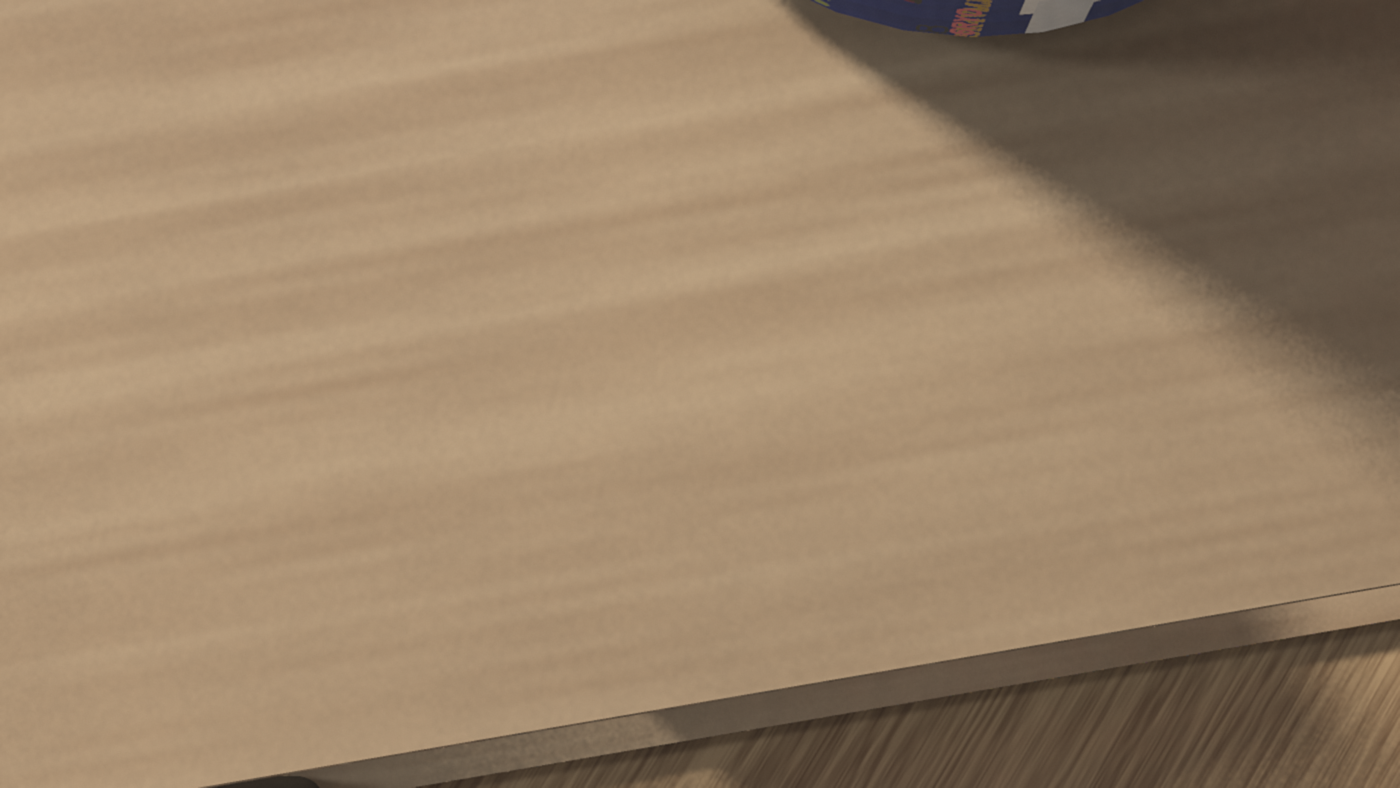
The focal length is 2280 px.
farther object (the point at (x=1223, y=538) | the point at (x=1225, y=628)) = the point at (x=1225, y=628)
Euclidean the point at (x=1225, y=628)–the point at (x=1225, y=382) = 0.232m
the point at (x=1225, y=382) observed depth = 0.199m
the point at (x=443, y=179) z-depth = 0.202m
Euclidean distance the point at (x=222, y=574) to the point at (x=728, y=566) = 0.044m
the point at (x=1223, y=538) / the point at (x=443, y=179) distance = 0.075m
